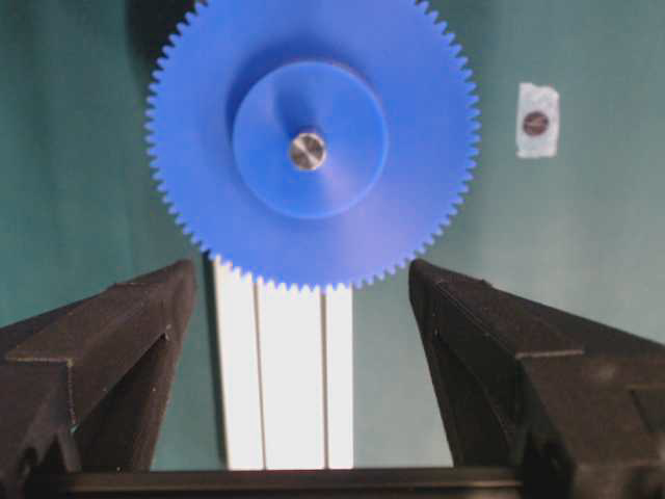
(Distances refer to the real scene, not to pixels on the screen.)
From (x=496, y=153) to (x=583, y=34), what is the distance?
0.198 feet

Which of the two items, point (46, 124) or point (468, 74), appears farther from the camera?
point (46, 124)

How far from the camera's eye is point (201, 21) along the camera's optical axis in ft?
0.744

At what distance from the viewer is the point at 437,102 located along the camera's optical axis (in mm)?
232

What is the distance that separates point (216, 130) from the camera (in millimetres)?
238

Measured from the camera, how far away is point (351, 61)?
22.8cm

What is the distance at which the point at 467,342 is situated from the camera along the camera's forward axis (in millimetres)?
124

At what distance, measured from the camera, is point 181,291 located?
159mm

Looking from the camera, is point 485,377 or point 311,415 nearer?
point 485,377

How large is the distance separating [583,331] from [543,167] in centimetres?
20.6

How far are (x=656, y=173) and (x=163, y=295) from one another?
0.798 ft

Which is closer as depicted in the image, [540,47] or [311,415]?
[540,47]

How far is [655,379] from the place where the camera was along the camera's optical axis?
9.0 cm

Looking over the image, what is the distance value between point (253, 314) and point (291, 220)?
78mm

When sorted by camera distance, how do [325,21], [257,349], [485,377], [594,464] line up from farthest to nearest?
[257,349], [325,21], [485,377], [594,464]

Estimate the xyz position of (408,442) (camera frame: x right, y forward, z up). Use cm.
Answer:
(4.6, 34.3, -10.3)

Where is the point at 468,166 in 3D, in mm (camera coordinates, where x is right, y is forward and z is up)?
(54, 240, 28)

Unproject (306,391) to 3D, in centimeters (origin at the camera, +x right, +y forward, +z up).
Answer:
(-0.7, 32.3, -7.1)

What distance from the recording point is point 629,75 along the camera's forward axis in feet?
0.930

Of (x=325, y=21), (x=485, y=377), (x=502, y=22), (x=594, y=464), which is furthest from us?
(x=502, y=22)

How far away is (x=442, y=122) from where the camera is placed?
0.768ft

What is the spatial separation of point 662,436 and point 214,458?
292 mm

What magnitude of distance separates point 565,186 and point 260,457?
0.199 meters
